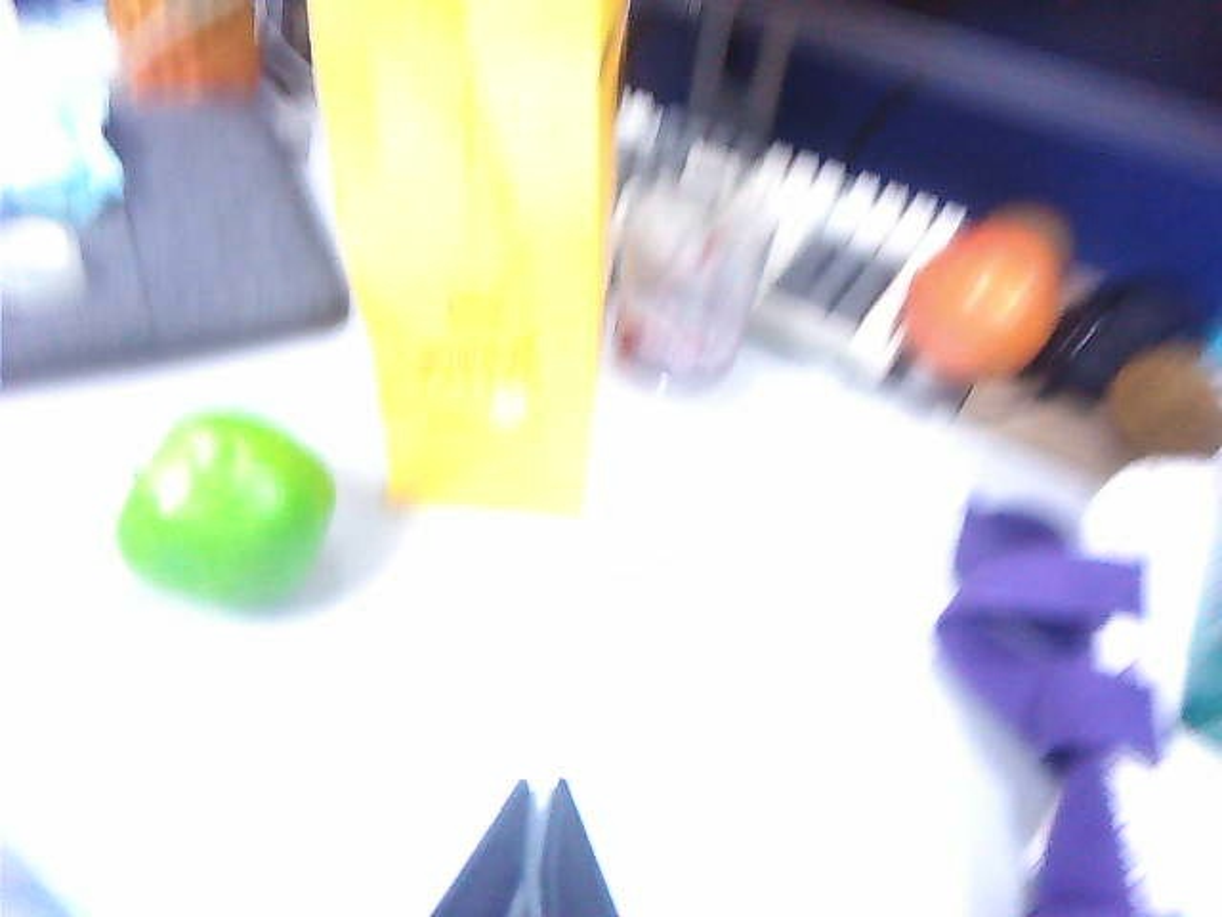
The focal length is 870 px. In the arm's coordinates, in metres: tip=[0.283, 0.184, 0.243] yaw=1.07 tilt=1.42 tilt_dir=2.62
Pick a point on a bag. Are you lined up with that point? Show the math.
Bag: at (470, 228)
Spot straight below the gripper: below the picture
Error right in the picture ≈ -0.043 m
Error up in the picture ≈ 0.228 m
Picture right, in the arm's axes = (cos(yaw), sin(yaw)) = (cos(1.07), sin(1.07)) = (0.480, 0.877)
Picture up, in the arm's axes = (-sin(yaw), cos(yaw)) = (-0.877, 0.480)
Move = error right * picture right + error up * picture up = -0.043 * (0.480, 0.877) + 0.228 * (-0.877, 0.480) = (-0.221, 0.072) m
Target = tip + move = (0.283, 0.184) + (-0.221, 0.072) = (0.062, 0.256) m
Length of the move = sqrt((-0.221)^2 + 0.072^2) = 0.232 m
Lined up (within 0.02 m)? 0.232 >= 0.02, so no
